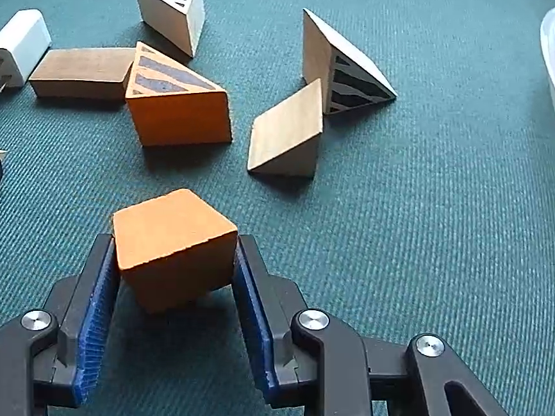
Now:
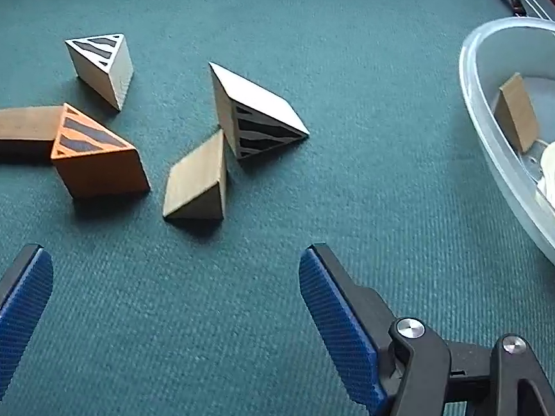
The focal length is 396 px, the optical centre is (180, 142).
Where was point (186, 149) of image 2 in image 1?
[269, 100]
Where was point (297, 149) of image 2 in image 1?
[386, 110]
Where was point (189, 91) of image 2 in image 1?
[268, 43]
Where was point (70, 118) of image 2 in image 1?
[147, 57]
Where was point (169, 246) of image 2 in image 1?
[255, 203]
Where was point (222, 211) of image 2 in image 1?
[314, 168]
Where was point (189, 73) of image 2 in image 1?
[266, 25]
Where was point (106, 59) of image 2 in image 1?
[183, 0]
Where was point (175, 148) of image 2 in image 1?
[257, 99]
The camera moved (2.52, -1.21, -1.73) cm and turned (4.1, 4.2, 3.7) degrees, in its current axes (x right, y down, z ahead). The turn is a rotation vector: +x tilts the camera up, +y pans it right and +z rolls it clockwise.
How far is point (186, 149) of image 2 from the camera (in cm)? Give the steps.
Same point in image 1: (269, 100)
Lens distortion: small
Without the rotation = (269, 100) rotated by (-4.1, -4.2, -3.7) degrees = (237, 124)
Disparity in x = 237 - 186 = 51 px
Pixels from centre = 237 - 180 = 57 px
Depth = (focal length · move right - pixels from centre · move ahead) / disparity = (396 · 2.52 - 57 · (-1.73)) / 51 = (997.92 - (-98.61)) / 51 = 1096.53 / 51 = 21.5 cm
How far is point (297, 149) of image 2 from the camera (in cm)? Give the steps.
Same point in image 1: (386, 110)
Lens distortion: too large to triangulate
Estimated depth ≈ 19.7 cm
